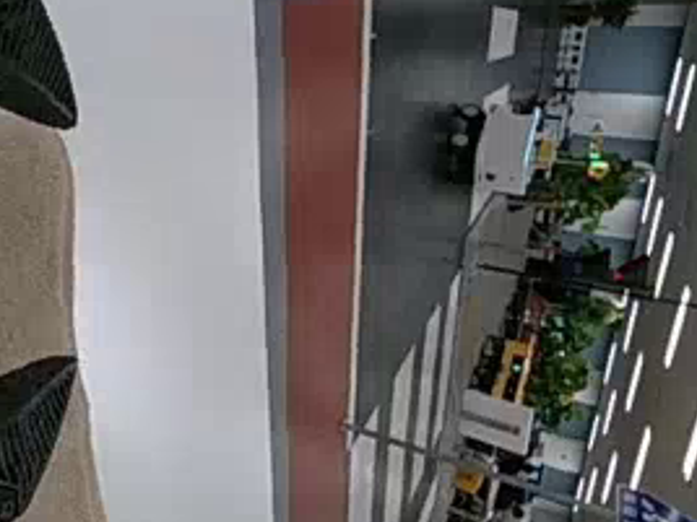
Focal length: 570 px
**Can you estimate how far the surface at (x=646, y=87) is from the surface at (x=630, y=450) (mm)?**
8593 mm

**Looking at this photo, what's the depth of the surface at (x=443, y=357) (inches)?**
263.3 in

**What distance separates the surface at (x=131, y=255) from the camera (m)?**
0.401 m

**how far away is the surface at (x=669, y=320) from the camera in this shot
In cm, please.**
880.8 cm

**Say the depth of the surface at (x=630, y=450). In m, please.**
9.735 m

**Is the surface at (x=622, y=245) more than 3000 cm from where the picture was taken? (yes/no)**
no

